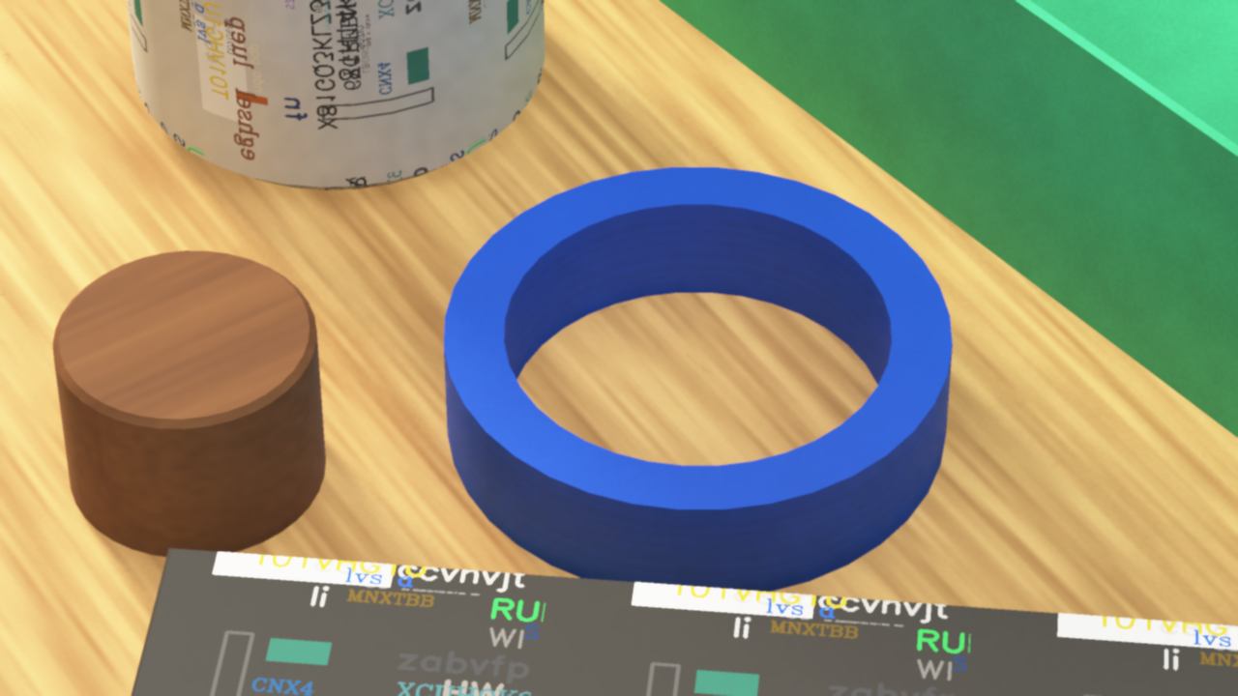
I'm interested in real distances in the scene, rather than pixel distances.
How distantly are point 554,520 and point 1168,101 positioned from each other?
14.3 centimetres

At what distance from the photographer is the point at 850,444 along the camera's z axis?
78.4 centimetres

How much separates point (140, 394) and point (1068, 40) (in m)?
0.193

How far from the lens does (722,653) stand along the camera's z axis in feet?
2.363

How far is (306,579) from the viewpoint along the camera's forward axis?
73.4 cm

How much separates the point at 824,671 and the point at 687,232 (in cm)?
14.8

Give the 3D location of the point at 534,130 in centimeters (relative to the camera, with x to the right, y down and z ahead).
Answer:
(-1.8, -4.7, 89.0)

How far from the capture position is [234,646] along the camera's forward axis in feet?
2.368

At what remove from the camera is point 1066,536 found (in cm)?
79.9

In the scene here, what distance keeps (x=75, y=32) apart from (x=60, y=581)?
6.70 inches

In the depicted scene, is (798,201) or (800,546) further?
(798,201)

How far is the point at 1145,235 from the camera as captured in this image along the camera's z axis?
0.814m

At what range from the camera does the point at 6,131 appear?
2.920 ft

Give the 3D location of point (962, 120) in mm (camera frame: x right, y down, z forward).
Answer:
(71, -47, 848)

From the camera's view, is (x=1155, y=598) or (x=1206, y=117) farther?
(x=1206, y=117)

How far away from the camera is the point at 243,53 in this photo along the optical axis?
0.847 meters
